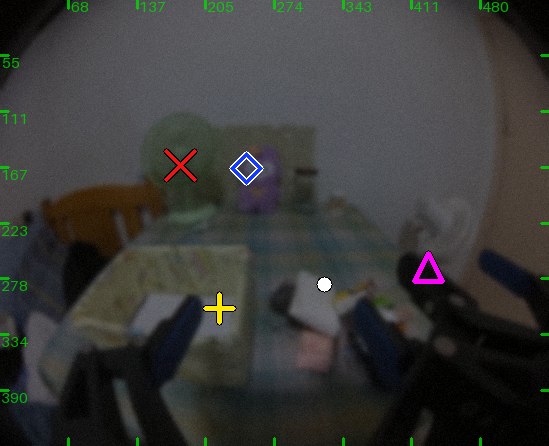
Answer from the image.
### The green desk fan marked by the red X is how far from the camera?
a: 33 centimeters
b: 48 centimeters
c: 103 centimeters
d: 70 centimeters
b

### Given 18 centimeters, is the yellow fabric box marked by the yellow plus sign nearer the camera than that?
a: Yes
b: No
b

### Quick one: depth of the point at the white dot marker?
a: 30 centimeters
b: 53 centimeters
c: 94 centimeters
a

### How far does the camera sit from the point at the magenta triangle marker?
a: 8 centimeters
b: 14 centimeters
a

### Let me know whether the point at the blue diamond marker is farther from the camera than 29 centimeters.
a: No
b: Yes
b

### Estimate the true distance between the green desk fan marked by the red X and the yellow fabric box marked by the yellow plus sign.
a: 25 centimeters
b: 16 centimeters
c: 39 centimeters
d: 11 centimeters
c

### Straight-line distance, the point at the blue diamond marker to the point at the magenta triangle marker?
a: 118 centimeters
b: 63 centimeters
b

